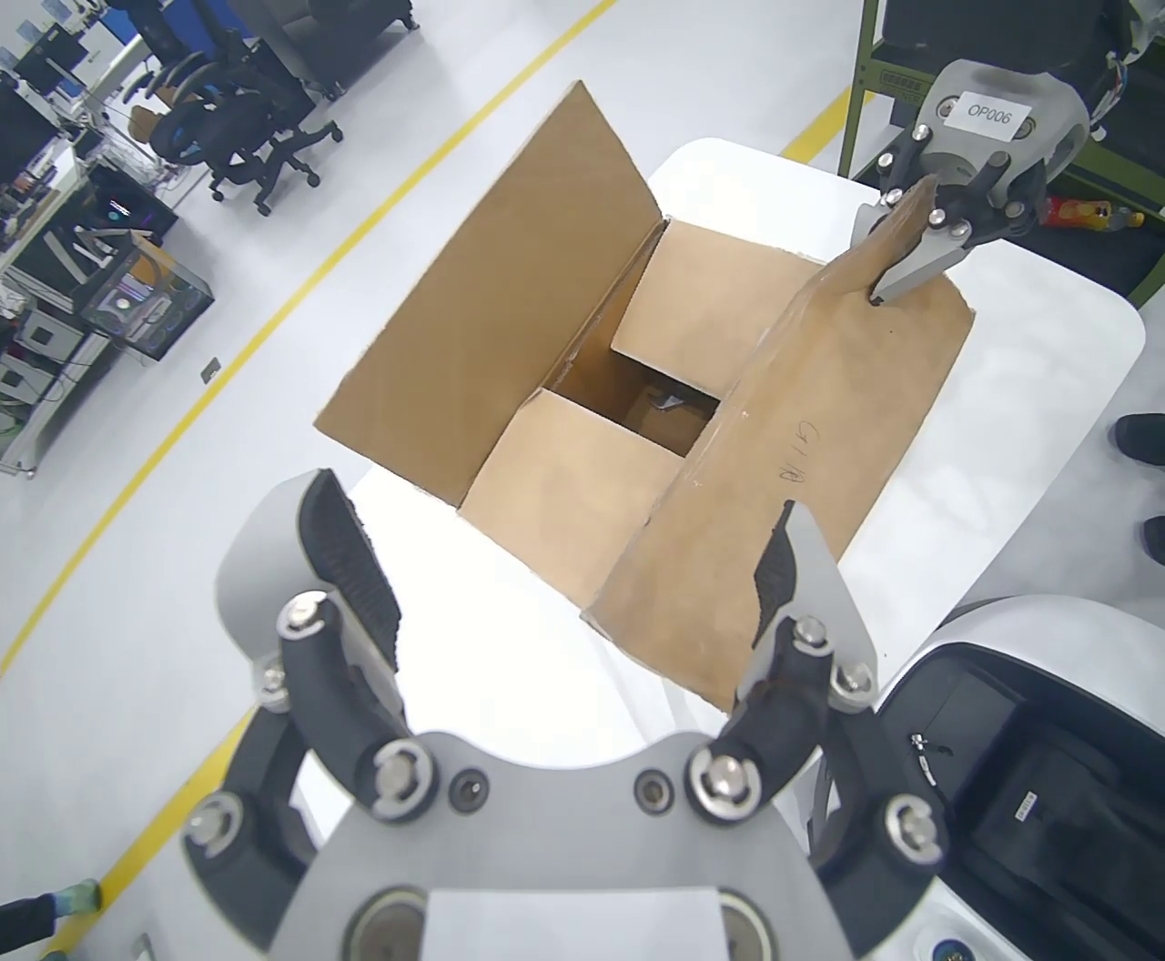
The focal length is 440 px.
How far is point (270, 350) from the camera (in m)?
1.895
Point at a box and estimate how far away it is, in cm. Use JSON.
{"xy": [621, 389], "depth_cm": 44.2}
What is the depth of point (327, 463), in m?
1.538
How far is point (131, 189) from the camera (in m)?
2.646
